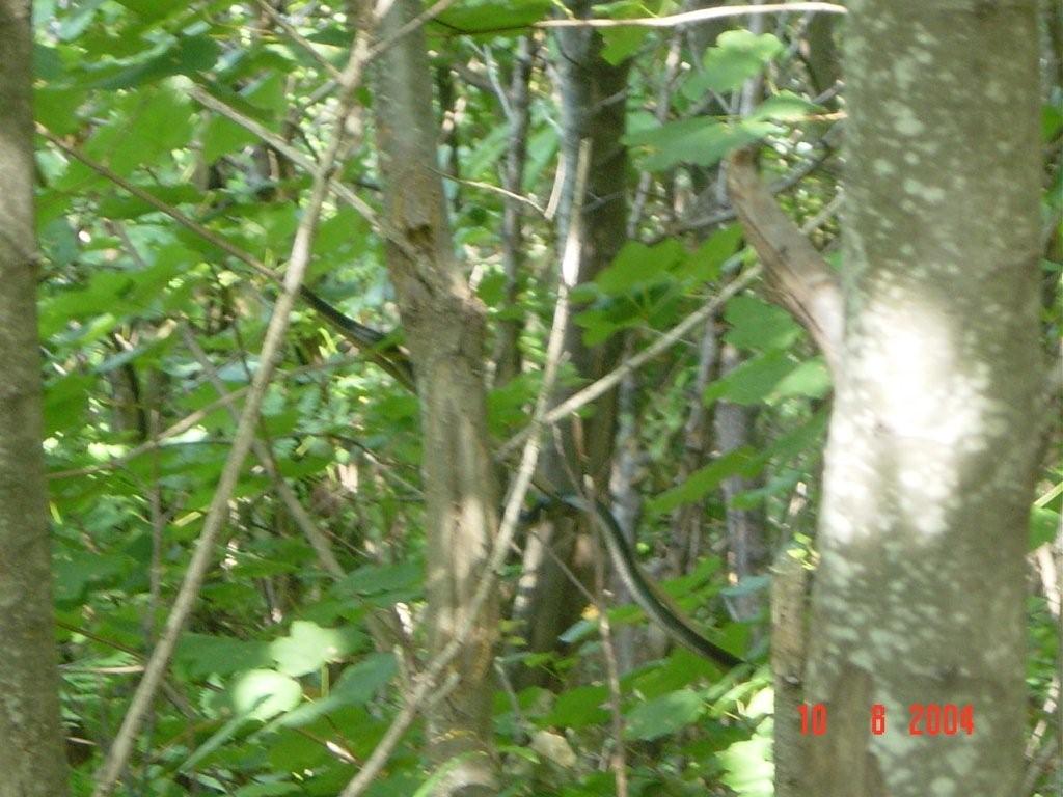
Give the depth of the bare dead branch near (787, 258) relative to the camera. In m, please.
1.20 m
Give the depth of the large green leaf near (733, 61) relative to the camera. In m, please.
1.59 m
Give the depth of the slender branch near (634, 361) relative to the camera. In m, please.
1.40 m
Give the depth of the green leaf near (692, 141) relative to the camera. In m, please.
1.49 m
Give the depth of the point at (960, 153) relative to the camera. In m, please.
1.04 m
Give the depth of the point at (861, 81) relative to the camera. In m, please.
1.06 m
